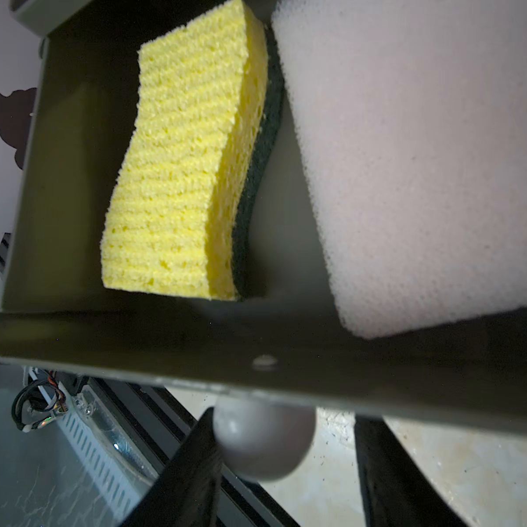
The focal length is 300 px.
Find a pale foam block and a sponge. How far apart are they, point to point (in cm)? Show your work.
Pale foam block: at (492, 160), depth ≈ 7.8 cm
Sponge: at (182, 183), depth ≈ 11.7 cm
Gap across the image ≈ 9.5 cm
Depth gap = 11.7 - 7.8 = 3.9 cm
Straight-line distance = √(gap across the image² + depth gap²) = √(9.5² + 3.9²) = 10.3 cm
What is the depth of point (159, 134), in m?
0.126
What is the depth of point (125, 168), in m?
0.132
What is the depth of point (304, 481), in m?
0.242
